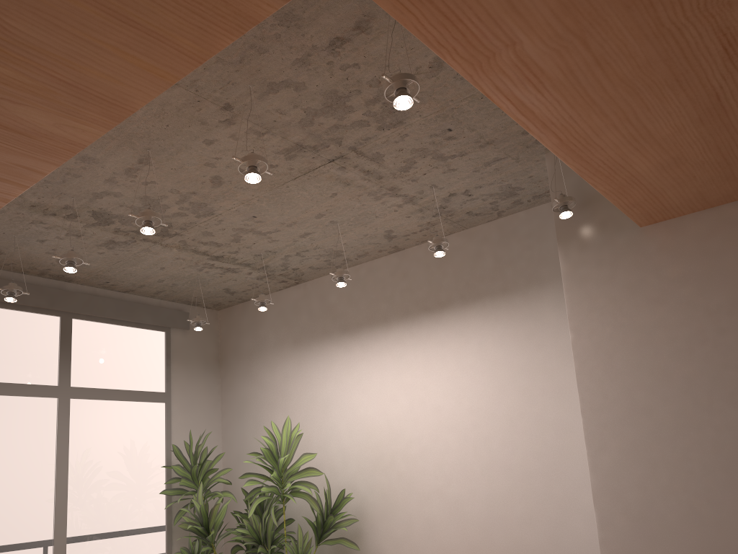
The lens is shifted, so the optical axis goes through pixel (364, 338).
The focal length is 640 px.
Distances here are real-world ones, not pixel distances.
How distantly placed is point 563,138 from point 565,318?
2.13 meters

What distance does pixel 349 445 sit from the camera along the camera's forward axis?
538cm

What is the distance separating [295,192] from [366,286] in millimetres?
1556

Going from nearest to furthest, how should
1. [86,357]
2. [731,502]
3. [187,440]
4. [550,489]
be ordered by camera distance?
[731,502] < [550,489] < [86,357] < [187,440]

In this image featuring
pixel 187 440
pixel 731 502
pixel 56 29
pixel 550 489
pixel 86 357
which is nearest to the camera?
pixel 56 29

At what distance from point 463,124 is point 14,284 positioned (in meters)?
3.15

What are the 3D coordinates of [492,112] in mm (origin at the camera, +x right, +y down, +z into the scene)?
(664, -1172, 3292)

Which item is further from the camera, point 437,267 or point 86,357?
point 86,357

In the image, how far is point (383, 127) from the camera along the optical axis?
11.0 feet

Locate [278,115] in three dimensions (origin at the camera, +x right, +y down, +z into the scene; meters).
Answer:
(-0.43, -1.12, 3.18)

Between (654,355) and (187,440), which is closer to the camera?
(654,355)

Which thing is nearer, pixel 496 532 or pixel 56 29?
pixel 56 29

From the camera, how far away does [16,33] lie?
55.1 inches

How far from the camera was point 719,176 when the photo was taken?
2809 mm

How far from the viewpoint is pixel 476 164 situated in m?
3.86

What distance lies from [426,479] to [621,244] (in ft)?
7.63

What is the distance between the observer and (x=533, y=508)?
431cm

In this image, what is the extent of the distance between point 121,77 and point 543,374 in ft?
11.4

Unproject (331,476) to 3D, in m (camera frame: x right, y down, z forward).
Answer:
(-0.28, 1.18, 5.47)

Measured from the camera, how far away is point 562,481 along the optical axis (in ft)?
13.8

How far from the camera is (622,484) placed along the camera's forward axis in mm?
3285

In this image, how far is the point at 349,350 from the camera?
5.51m

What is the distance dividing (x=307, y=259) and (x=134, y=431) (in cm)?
221
